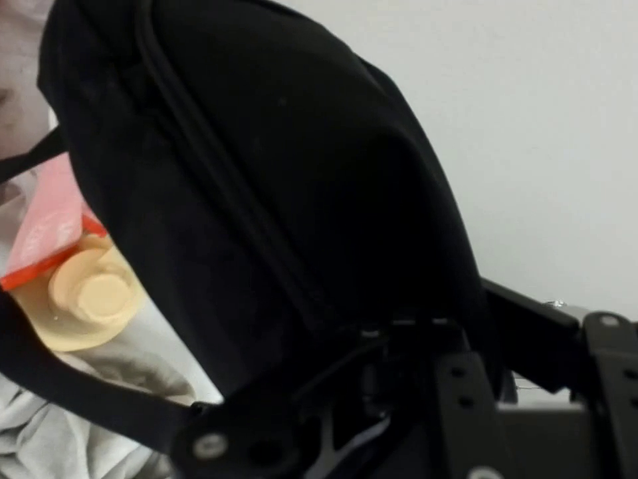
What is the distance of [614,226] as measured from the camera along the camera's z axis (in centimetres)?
82.8

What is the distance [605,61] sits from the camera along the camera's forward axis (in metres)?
0.528

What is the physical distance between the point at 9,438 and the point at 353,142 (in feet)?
1.667

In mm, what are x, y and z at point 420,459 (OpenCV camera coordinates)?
(17, 38, 82)

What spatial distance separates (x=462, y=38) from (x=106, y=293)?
1.446 ft

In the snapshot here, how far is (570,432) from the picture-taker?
8.3 cm

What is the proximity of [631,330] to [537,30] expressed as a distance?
1.615 feet

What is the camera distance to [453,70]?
56.9cm

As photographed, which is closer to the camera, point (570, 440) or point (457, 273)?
point (570, 440)

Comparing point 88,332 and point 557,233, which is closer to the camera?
point 88,332

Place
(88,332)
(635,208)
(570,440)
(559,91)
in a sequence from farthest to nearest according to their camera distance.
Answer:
(635,208) → (559,91) → (88,332) → (570,440)

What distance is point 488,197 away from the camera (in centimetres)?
80.5

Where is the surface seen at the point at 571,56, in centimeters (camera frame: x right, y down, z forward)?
(28.3, -20.5, 52.8)

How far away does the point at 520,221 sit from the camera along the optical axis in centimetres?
85.1

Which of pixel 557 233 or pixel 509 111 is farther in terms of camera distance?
pixel 557 233

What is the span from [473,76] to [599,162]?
26.7cm

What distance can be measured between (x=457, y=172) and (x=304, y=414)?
708 mm

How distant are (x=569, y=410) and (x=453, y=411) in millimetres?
23

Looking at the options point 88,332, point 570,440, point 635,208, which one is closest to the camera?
point 570,440

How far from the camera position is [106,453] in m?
0.490

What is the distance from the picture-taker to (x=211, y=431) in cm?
8.9

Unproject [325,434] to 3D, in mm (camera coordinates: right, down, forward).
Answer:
(1, 42, 105)

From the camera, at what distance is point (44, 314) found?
0.406 meters
